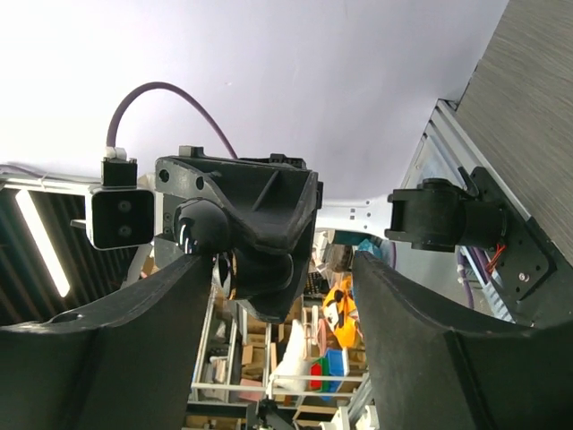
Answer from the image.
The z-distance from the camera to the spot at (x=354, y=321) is 239.0 cm.
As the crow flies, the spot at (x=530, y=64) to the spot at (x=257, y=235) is 48.4 cm.
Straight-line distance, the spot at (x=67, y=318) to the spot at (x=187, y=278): 4.3 cm.
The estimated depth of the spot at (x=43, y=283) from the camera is 277.6 cm.
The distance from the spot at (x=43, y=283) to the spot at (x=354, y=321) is 245.2 cm.
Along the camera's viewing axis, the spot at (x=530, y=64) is 44.1 cm out.
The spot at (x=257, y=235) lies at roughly 13.7 cm from the camera.
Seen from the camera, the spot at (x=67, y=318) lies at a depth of 7.1 cm.
